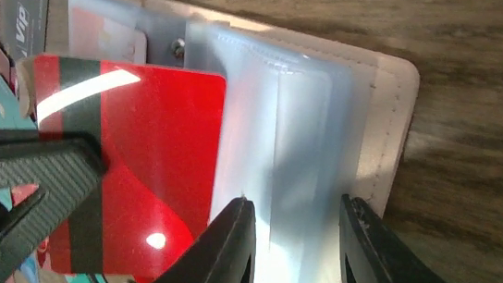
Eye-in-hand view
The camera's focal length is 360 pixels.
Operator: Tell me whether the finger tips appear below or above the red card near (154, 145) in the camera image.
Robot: below
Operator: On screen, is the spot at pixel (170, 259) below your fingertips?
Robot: yes
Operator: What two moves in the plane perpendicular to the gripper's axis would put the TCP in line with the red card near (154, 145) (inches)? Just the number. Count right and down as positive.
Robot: [-1.8, -0.3]
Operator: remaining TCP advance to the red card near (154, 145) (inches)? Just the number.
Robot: 0.9
